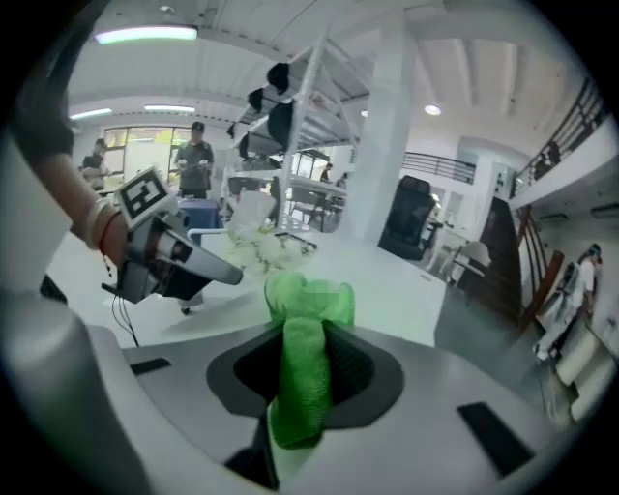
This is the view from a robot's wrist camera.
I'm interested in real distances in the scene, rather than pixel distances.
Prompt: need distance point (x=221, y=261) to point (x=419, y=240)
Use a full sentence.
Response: A straight line from point (x=221, y=261) to point (x=419, y=240) would be 167.8 cm long.

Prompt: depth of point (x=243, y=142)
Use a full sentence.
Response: Point (x=243, y=142) lies at roughly 102.6 cm from the camera.

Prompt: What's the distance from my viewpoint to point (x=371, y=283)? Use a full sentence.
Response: Point (x=371, y=283) appears at a camera distance of 39.0 cm.

